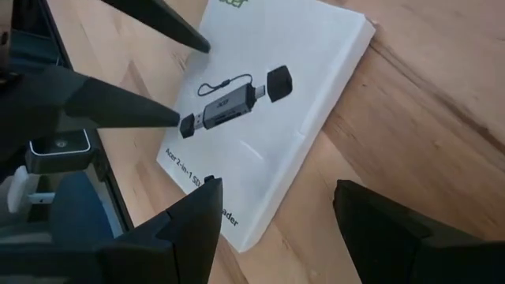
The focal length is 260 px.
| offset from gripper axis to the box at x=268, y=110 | left: 0.005 meters, then up: 0.028 meters |
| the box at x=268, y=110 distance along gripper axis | 0.020 meters |
